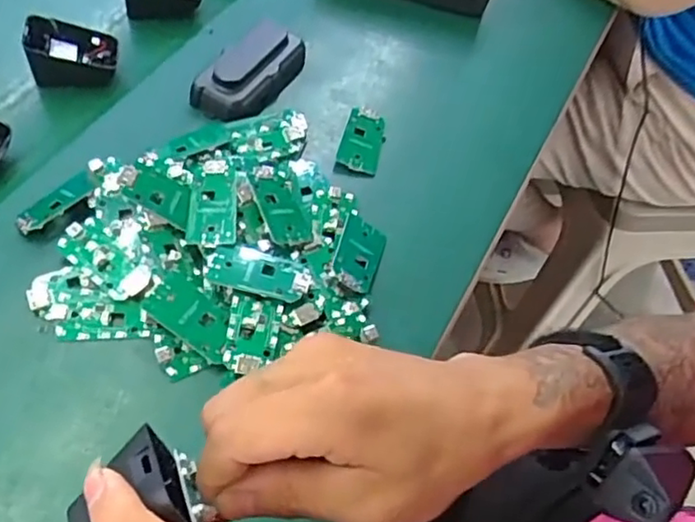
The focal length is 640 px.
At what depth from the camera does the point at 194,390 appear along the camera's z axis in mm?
365

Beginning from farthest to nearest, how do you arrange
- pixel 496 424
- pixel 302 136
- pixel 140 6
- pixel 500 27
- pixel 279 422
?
pixel 500 27, pixel 140 6, pixel 302 136, pixel 496 424, pixel 279 422

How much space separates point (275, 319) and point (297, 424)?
17.9 centimetres

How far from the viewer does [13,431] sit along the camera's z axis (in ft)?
1.093

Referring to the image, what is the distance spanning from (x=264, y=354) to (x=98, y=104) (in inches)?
10.27

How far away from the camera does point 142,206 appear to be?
0.400 m

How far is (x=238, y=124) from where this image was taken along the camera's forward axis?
47.4cm

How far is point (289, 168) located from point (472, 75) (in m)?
0.274

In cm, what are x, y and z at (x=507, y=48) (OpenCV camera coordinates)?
(15.4, -20.7, 65.2)

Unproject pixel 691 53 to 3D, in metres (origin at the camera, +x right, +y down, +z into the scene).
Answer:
(0.363, -0.219, 0.728)

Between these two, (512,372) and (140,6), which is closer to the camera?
(512,372)

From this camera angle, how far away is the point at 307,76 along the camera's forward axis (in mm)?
536

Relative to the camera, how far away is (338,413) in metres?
0.215

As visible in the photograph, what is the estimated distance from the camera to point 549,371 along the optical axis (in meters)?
0.294

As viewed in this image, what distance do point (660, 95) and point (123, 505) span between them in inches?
30.83

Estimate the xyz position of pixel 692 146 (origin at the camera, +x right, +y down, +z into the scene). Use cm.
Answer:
(39.3, -12.9, 77.9)

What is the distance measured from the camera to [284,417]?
215mm

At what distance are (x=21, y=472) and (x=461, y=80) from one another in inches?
20.31

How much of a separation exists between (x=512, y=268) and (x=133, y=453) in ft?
3.280

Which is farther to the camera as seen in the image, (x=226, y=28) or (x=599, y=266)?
(x=599, y=266)

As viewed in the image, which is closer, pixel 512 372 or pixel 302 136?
pixel 512 372

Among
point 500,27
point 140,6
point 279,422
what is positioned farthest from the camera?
point 500,27

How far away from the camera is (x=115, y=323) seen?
1.235ft
